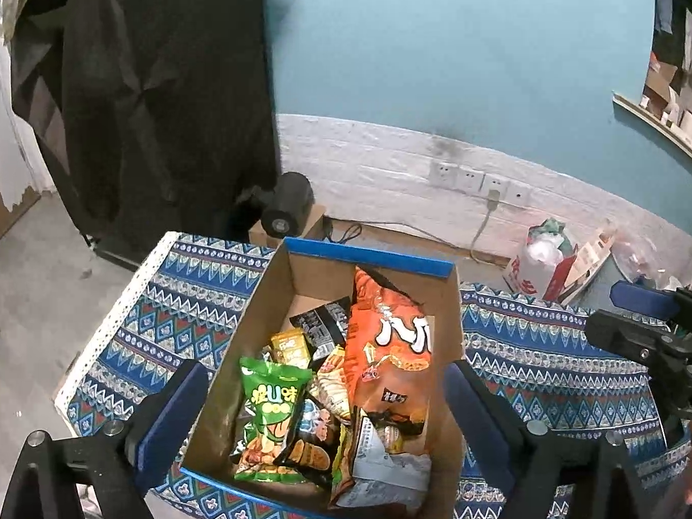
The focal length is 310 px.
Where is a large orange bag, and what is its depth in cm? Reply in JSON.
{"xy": [386, 362], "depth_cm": 27.2}
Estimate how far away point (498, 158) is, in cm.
77.7
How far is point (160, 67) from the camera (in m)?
0.438
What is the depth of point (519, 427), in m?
0.067
